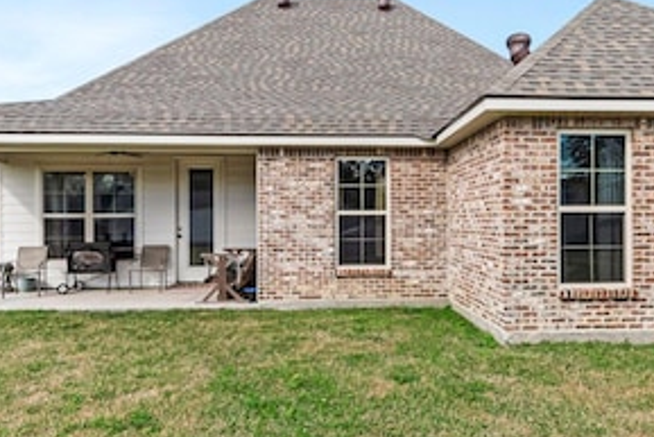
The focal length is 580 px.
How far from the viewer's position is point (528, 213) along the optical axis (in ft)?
22.2

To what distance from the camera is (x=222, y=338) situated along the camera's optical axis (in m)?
7.79

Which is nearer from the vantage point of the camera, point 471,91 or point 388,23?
point 471,91

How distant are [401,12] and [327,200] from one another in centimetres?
752

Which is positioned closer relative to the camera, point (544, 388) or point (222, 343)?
point (544, 388)

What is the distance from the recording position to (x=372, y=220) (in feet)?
32.3

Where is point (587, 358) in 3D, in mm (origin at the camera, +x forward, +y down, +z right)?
(6169, 1569, 2939)

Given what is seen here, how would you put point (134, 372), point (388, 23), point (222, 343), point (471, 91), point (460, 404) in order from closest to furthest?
point (460, 404)
point (134, 372)
point (222, 343)
point (471, 91)
point (388, 23)

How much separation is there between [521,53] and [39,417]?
9415mm

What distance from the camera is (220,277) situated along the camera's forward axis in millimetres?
10406

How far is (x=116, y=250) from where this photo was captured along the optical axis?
12487 millimetres

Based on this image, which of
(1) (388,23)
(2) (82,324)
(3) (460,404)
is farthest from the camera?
(1) (388,23)

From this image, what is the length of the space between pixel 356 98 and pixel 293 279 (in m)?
3.57

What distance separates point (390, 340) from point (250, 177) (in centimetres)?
604

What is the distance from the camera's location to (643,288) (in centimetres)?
673

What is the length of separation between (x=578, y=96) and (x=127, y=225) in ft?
30.9

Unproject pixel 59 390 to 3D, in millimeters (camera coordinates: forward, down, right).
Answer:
(5826, 1652, -2517)

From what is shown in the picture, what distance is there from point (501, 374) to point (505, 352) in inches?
32.6

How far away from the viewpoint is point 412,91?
11.2 metres

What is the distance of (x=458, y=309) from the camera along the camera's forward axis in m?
9.18

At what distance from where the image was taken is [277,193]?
984 cm

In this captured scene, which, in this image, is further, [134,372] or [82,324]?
[82,324]

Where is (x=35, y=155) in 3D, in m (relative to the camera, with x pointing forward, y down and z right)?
(12.04, -1.25, -5.65)
